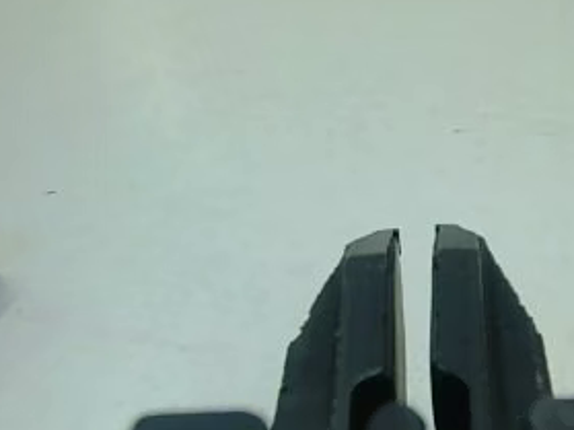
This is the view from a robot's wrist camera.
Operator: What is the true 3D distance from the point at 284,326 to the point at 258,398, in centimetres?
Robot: Estimated: 2.4 centimetres.
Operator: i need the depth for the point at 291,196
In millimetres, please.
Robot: The depth is 217 millimetres.
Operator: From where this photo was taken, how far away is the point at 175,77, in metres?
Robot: I'd estimate 0.321 metres.
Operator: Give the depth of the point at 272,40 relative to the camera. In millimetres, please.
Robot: The point at 272,40 sits about 359 millimetres away.
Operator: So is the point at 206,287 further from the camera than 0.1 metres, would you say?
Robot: Yes.
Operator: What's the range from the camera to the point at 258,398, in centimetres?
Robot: Approximately 14.3 centimetres.
